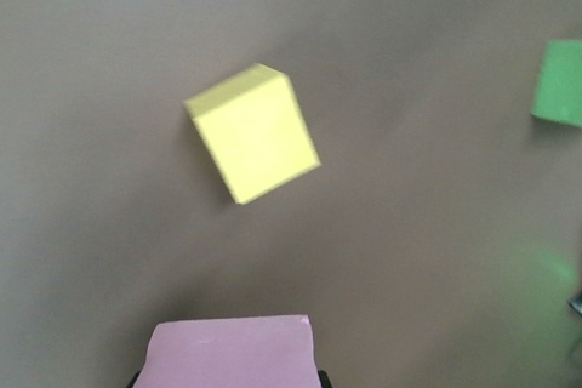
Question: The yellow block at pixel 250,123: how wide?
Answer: 6.0 centimeters

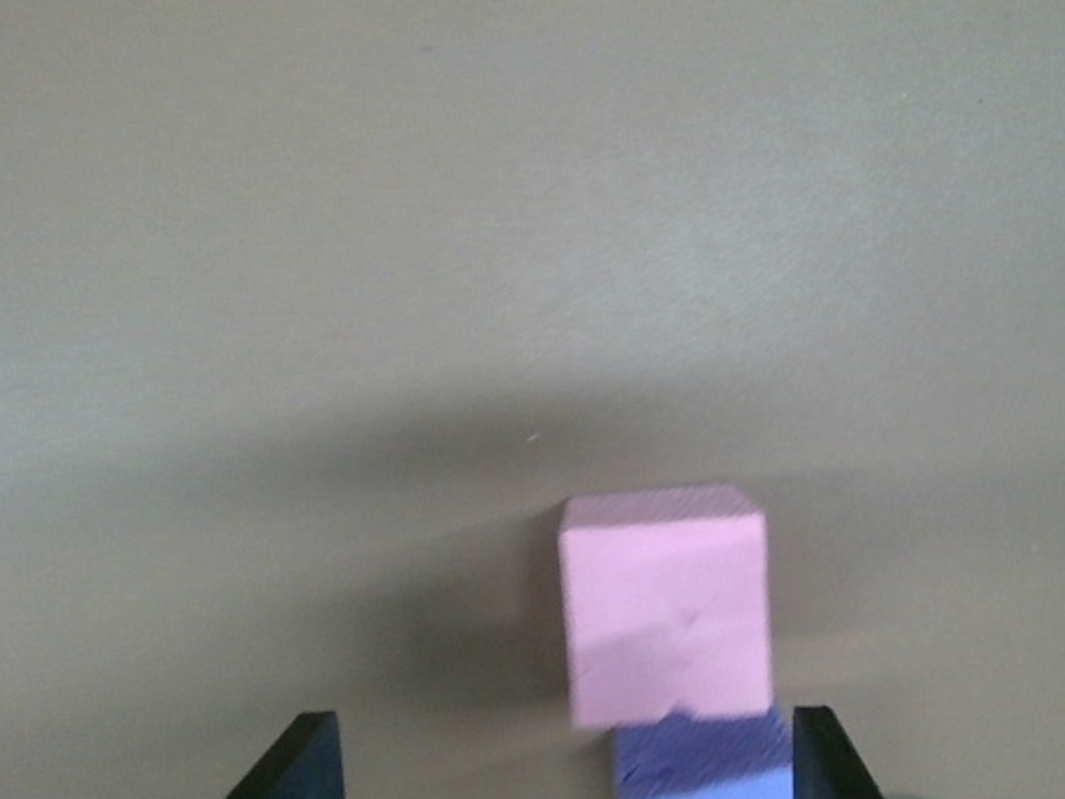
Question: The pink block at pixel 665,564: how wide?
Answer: 5.9 centimeters

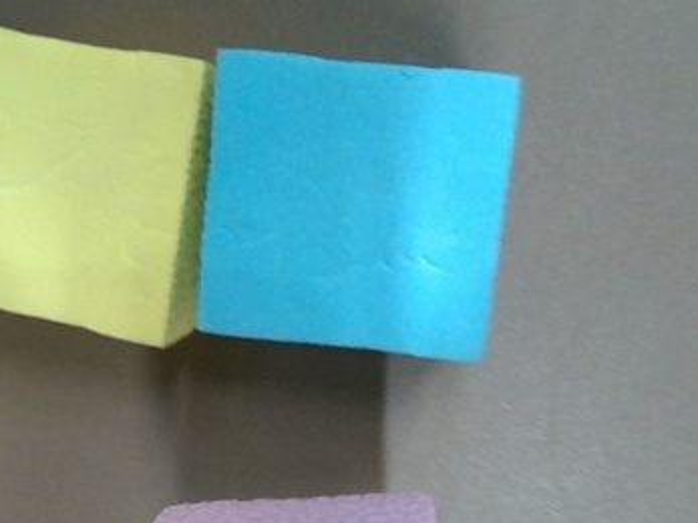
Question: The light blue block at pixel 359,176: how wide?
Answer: 5.8 centimeters

